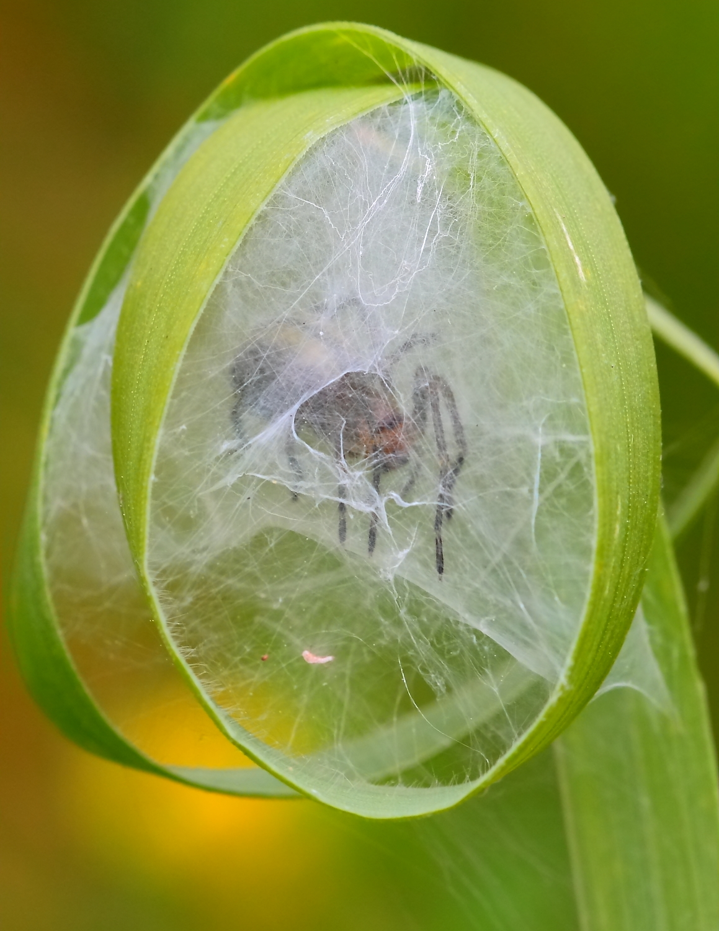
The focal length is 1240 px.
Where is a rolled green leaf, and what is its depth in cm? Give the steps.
Location: (349, 442)
Endpoints: (271, 789), (432, 51)
Size in pixels = √((432 - 271)² + (789 - 51)²) = 755 px
Real size ≈ 3.1 cm
Distance from the camera = focal length · real size / size in pixels = 1240 · 3.1 / 755 = 5.1 cm
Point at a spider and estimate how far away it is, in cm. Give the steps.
Location: (351, 414)
Endpoints: (243, 349), (456, 478)
Size in pixels = √((456 - 243)² + (478 - 349)²) = 249 px
Real size ≈ 1.0 cm
Distance from the camera = focal length · real size / size in pixels = 1240 · 1.0 / 249 = 5.0 cm
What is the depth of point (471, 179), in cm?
4.8
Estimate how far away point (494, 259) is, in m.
0.048
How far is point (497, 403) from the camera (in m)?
0.050
